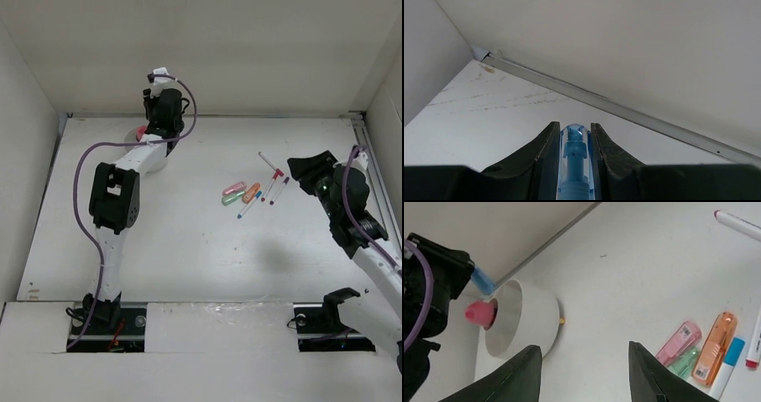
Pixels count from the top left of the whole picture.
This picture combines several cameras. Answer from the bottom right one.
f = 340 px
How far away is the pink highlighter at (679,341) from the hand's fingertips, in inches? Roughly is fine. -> 11 in
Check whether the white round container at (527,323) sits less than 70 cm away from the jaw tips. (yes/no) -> Yes
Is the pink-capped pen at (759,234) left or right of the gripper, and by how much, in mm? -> Right 188 mm
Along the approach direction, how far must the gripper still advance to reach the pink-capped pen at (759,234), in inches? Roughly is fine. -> 9 in
